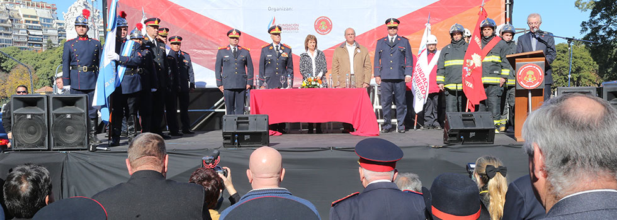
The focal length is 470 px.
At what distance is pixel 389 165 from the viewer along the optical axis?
8.46 feet

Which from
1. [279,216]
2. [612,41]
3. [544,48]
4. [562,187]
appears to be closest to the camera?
[562,187]

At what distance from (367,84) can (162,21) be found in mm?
4851

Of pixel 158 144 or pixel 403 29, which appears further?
pixel 403 29

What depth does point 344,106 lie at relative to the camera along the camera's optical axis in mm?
7590

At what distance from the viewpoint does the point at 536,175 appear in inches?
50.8

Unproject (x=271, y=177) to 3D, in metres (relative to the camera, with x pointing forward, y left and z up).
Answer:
(2.21, 0.18, -0.32)

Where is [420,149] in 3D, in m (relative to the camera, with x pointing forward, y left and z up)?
(5.80, -1.40, -0.50)

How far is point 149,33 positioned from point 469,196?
709 centimetres

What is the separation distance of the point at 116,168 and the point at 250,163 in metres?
4.18

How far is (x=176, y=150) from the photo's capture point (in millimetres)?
5824

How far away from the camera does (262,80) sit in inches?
355

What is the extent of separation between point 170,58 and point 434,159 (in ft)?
16.9

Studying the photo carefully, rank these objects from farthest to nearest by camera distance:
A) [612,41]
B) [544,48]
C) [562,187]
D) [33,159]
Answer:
[612,41], [544,48], [33,159], [562,187]

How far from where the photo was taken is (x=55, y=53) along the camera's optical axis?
7988cm

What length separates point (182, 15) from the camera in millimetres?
10273

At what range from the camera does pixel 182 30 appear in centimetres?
1030

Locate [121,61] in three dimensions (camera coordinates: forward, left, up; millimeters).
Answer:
(6438, 2579, 665)

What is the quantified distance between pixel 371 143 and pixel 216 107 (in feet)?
25.9

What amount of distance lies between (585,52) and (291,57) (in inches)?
2042

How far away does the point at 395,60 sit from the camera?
26.8 feet

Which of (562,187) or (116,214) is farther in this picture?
(116,214)
